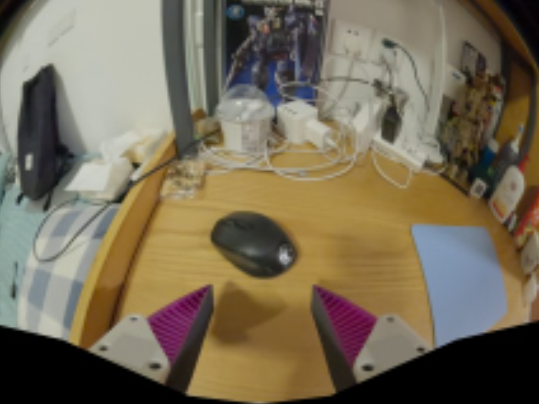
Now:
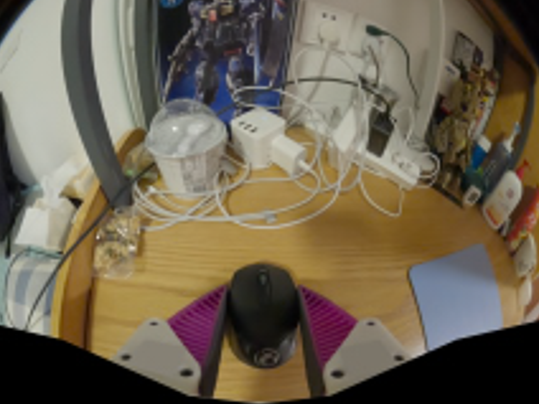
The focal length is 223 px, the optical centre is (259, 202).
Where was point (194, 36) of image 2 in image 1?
[252, 42]
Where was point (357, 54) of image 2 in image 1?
[375, 63]
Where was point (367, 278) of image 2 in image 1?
[374, 222]
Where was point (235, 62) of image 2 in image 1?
[281, 64]
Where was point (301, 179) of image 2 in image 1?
[327, 153]
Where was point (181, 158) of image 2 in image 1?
[243, 122]
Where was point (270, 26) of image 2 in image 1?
[307, 39]
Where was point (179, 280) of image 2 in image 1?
[230, 205]
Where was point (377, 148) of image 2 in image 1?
[388, 135]
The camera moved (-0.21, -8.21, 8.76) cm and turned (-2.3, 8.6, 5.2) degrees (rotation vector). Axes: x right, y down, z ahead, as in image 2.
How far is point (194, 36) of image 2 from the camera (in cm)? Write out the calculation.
Match in image 1: (252, 42)
Lens distortion: too large to triangulate
Depth ≈ 22.4 cm
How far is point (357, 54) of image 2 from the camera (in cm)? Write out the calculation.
Match in image 1: (375, 63)
Lens distortion: too large to triangulate
Depth ≈ 31.4 cm
